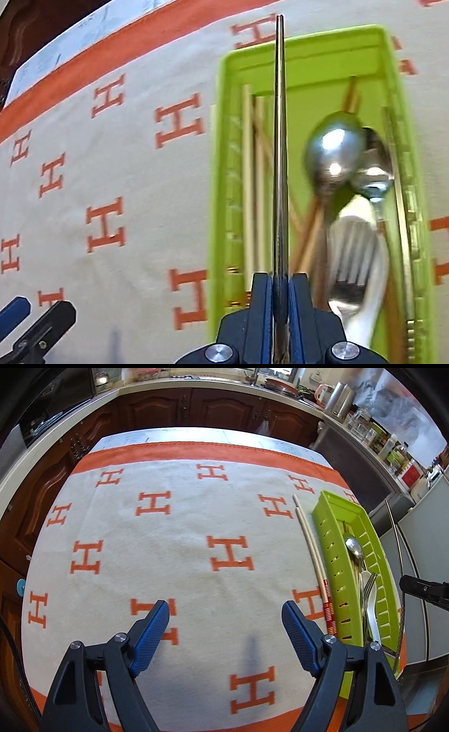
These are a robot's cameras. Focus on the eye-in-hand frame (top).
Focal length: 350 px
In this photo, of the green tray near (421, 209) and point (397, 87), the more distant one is point (397, 87).
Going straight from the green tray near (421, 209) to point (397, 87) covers 7.5 cm.
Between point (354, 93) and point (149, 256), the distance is 19.8 cm.
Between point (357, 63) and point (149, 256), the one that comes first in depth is point (357, 63).
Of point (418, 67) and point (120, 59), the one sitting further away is point (120, 59).
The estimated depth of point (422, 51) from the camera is 22.2 cm.
